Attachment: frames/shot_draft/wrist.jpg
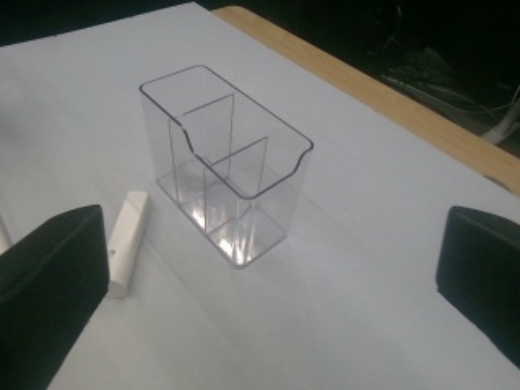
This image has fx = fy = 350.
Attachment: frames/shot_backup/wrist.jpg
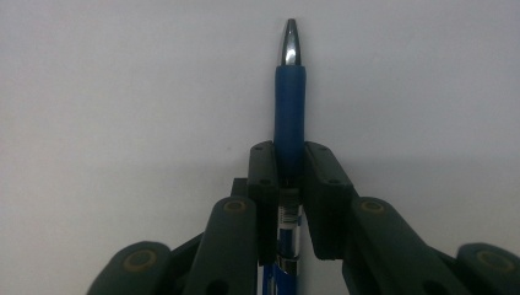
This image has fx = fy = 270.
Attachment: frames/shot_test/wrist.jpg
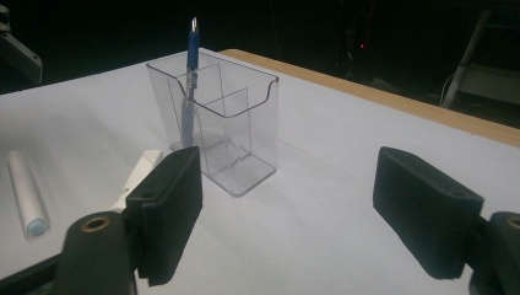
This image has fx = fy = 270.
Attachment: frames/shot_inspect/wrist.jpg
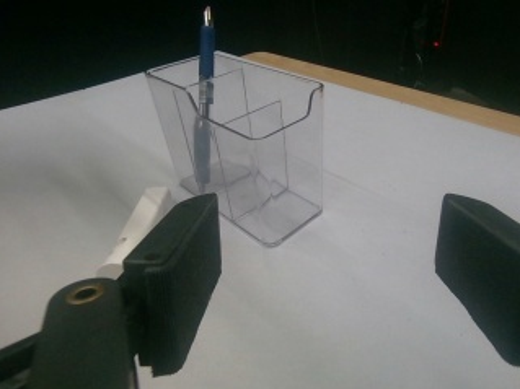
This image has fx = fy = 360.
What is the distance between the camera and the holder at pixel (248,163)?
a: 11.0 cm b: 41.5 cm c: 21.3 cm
c
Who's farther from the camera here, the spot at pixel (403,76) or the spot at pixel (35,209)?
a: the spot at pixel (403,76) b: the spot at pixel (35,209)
a
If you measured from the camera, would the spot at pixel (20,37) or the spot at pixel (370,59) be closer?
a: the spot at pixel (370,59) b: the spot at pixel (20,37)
b
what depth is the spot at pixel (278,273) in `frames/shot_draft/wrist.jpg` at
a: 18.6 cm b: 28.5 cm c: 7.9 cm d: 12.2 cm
b
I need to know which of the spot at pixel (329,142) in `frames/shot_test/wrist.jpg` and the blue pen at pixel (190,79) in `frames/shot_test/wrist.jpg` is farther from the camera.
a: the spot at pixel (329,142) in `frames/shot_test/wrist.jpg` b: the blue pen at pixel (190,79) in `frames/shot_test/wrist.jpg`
a
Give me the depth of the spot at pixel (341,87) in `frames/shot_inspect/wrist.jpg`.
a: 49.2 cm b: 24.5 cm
a
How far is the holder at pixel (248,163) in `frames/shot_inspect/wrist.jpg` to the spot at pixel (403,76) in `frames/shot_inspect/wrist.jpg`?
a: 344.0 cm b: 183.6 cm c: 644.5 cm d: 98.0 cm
b
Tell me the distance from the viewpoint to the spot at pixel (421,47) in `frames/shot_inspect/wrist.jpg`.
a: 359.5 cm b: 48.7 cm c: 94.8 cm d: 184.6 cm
d
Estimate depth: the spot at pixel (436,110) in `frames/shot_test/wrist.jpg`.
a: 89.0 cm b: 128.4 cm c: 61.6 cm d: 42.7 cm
d
